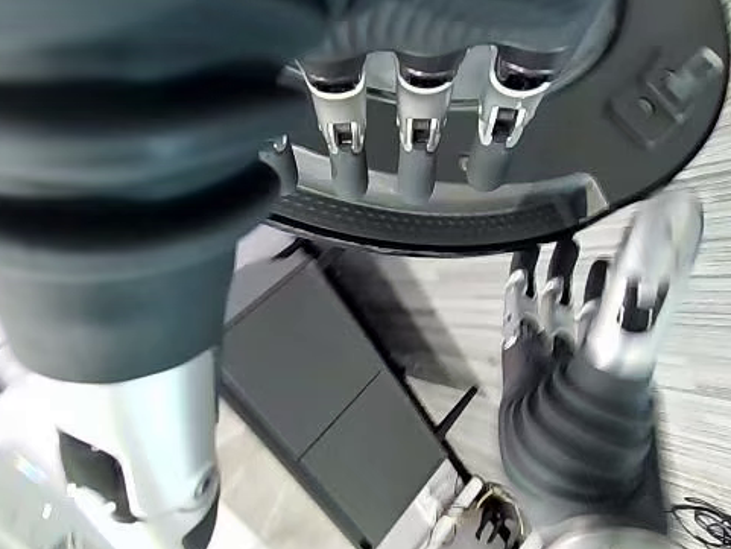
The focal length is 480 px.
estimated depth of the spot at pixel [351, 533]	1.086 m.
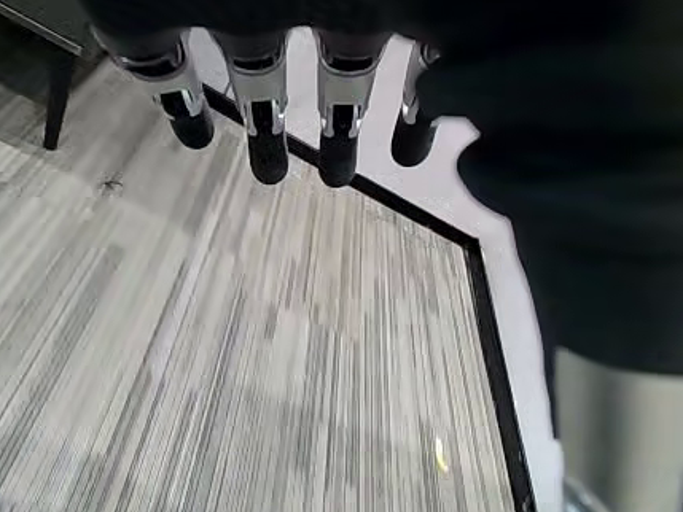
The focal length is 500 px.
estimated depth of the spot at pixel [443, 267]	1.224 m.
